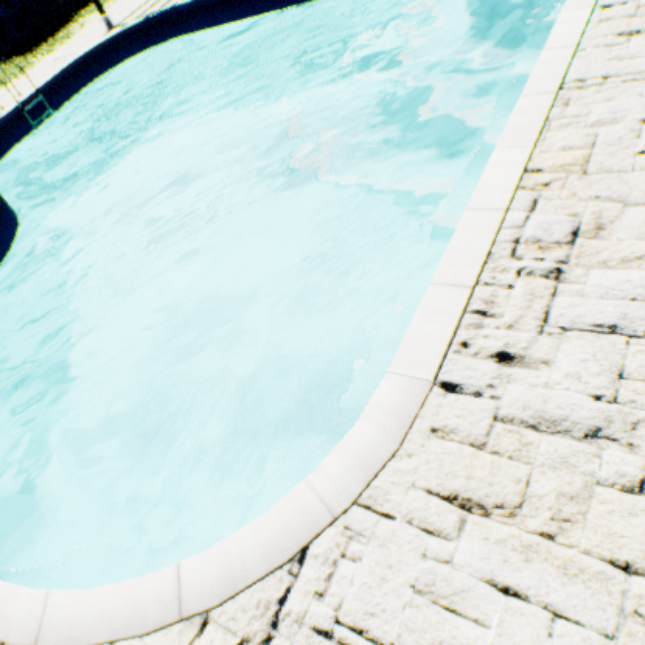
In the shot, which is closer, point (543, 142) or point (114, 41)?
point (543, 142)

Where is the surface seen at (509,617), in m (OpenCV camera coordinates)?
(0.81, 1.32, 2.25)

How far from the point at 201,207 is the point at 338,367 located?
6013 mm

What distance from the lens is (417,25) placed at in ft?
35.3

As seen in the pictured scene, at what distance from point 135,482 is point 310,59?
11158 millimetres

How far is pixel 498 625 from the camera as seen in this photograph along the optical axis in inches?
88.1

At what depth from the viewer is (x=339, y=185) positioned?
31.1 ft

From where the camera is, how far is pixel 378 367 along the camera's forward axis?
21.7ft

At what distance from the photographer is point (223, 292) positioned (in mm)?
8660

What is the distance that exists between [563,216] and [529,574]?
8.46 ft

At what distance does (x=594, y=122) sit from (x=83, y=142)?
44.6 ft

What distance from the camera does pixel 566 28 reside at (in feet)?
18.9

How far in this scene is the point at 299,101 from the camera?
518 inches

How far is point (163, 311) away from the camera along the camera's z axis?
879 cm

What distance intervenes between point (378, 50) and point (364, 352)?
26.6ft

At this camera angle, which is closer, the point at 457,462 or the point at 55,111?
the point at 457,462

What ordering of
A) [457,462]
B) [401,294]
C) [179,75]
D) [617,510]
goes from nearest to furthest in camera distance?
1. [617,510]
2. [457,462]
3. [401,294]
4. [179,75]

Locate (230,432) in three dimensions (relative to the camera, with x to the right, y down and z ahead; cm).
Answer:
(-127, 151, 651)

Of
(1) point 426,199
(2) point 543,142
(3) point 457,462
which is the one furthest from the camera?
(1) point 426,199

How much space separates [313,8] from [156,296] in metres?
7.81

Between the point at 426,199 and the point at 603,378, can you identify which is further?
the point at 426,199

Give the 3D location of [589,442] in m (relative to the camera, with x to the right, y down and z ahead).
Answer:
(1.34, 0.63, 2.72)

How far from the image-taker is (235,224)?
10086mm
